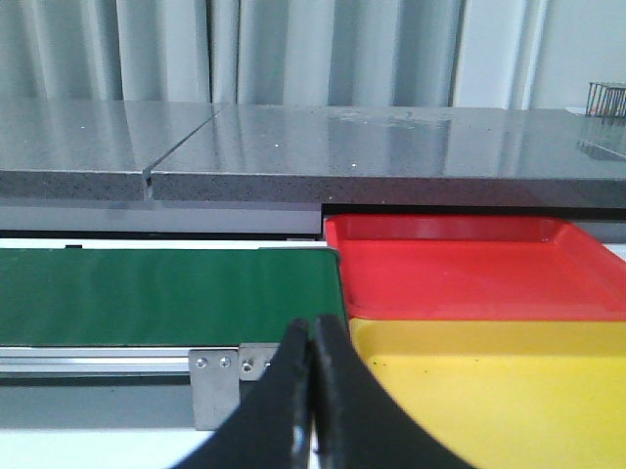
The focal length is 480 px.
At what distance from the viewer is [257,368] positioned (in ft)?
1.063

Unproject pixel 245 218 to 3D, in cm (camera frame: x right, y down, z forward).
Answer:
(-8.6, -0.6, 64.6)

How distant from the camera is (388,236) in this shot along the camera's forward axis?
645mm

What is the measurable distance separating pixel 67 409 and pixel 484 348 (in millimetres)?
339

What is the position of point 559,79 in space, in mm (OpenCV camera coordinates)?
(596, -342, 1159)

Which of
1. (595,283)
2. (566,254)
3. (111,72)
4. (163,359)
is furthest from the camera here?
(111,72)

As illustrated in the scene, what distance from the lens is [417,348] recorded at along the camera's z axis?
421mm

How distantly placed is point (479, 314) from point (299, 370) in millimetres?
375

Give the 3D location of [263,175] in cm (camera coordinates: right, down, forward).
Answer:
(-5.9, -6.0, 60.6)

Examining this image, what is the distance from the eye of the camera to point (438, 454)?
6.3 cm

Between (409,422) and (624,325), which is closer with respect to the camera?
(409,422)

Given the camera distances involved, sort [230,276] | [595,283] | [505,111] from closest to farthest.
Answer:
[230,276]
[595,283]
[505,111]

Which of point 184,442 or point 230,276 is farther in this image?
point 230,276

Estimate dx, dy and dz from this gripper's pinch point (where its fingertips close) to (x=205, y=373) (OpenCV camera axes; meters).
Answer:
(-0.073, 0.070, 0.210)

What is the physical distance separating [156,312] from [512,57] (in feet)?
3.536

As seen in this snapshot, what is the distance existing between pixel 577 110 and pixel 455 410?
102.6 cm

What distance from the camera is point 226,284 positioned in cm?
40.1

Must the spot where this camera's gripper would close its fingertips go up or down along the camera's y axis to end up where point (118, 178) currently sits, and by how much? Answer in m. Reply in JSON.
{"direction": "up", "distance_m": 0.088}

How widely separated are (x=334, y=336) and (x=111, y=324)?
28.8 cm

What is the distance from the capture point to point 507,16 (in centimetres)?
111.2

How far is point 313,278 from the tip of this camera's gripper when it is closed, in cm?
29.5

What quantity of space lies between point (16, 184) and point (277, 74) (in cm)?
75.6

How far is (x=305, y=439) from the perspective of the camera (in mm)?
69

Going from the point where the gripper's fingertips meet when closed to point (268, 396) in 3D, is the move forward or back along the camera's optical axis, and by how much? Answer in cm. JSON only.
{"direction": "back", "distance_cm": 3.8}

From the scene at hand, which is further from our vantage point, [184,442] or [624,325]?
[624,325]

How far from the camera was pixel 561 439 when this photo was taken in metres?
0.337

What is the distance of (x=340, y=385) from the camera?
3.22 inches
